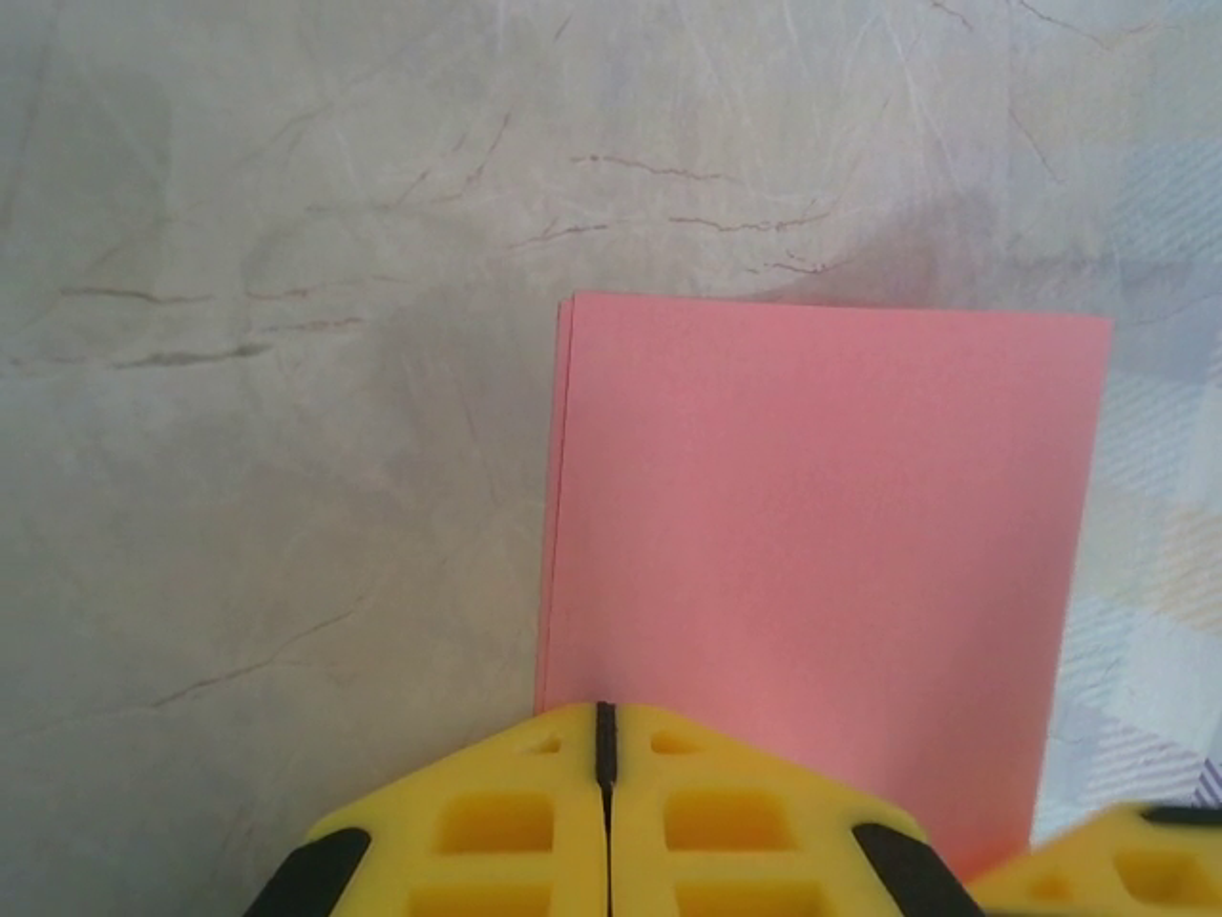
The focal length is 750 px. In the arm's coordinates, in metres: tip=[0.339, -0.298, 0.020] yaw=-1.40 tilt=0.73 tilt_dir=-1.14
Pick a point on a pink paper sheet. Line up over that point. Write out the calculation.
Pink paper sheet: at (816, 507)
Spot straight below the gripper: (594, 736)
Error right in the image: about 0.035 m
Error up in the image: about 0.024 m
Image right, in the arm's axes = (cos(yaw), sin(yaw)) = (cos(-1.40), sin(-1.40)) = (0.170, -0.985)
Image up, in the arm's axes = (-sin(yaw), cos(yaw)) = (0.985, 0.170)
Move = error right * image right + error up * image up = 0.035 * (0.170, -0.985) + 0.024 * (0.985, 0.170) = (0.030, -0.030) m
New position = tip + move = (0.339, -0.298) + (0.030, -0.030) = (0.369, -0.328) m
Distance to move = sqrt(0.030^2 + (-0.030)^2) = 0.042 m
Lined up before the move (within 0.02 m)? 0.042 >= 0.02, so no
